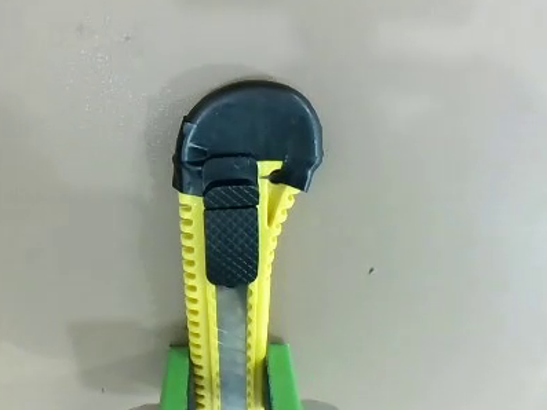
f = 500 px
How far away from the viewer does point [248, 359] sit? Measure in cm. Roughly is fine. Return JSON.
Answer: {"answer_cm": 15}
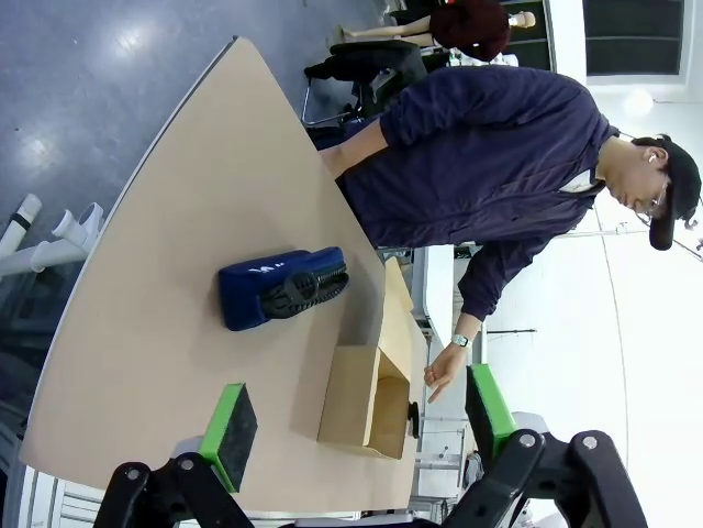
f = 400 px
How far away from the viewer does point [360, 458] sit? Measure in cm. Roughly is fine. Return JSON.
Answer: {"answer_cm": 81}
